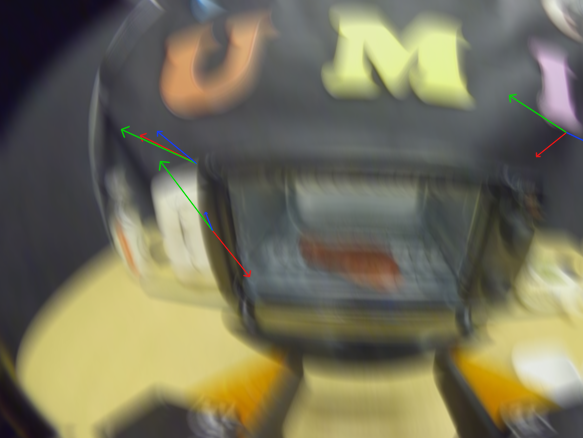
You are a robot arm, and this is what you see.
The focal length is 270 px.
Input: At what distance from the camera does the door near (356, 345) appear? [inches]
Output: Approx. 3.8 inches.
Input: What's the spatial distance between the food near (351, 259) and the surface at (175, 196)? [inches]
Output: Approx. 10.1 inches.
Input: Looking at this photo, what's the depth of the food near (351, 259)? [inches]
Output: Approx. 11.4 inches.
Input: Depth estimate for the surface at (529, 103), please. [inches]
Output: Approx. 15.8 inches.
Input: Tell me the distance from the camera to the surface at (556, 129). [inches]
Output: Approx. 15.4 inches.
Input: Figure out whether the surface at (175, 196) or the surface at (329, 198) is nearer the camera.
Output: The surface at (175, 196).
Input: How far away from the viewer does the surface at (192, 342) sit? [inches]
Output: Approx. 10.3 inches.
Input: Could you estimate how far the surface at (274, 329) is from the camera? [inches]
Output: Approx. 4.5 inches.
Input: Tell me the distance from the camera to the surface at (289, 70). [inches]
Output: Approx. 21.0 inches.
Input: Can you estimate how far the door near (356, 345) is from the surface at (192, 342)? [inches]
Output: Approx. 9.5 inches.
